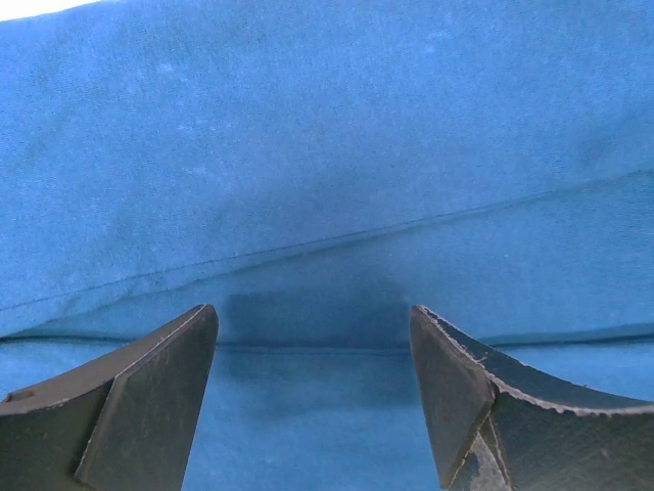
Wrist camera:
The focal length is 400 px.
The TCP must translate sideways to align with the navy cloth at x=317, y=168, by 0.2 cm right.
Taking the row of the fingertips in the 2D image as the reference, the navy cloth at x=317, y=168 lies above it.
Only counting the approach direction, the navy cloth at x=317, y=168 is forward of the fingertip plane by 4.3 cm.
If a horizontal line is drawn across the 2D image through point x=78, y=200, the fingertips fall below it.
